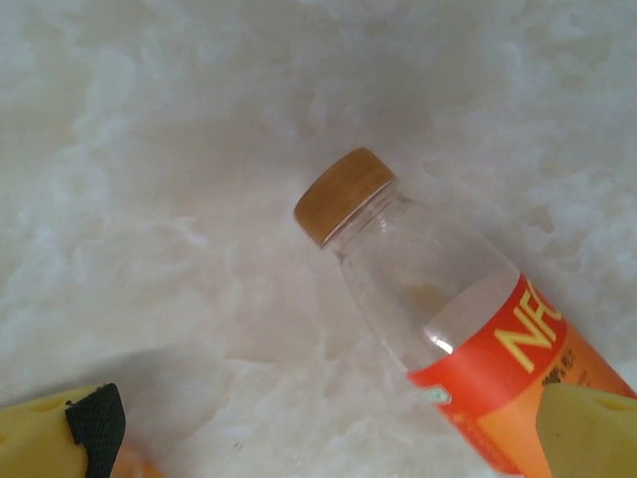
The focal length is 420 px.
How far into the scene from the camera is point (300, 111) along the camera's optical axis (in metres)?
0.19

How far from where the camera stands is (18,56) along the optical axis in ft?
0.62

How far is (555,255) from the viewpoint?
190 mm

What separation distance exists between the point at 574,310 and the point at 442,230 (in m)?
0.07

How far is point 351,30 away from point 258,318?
13.6 centimetres

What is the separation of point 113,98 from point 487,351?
7.24 inches

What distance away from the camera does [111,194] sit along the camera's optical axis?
188 mm

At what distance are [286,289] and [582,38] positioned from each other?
18.0cm

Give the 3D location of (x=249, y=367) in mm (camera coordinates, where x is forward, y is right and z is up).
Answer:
(186, -30, -57)

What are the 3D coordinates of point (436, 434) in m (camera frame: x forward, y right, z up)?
(0.186, 0.053, -0.088)

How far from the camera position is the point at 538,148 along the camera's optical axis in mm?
192

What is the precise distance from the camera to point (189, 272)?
18.7 centimetres

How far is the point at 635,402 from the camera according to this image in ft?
0.26

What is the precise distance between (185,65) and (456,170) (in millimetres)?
131

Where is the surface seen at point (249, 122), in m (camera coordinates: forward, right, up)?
(0.190, -0.031, 0.052)

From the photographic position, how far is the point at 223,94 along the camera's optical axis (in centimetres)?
19.1

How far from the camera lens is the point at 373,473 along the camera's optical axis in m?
0.18

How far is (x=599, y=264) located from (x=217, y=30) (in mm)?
204
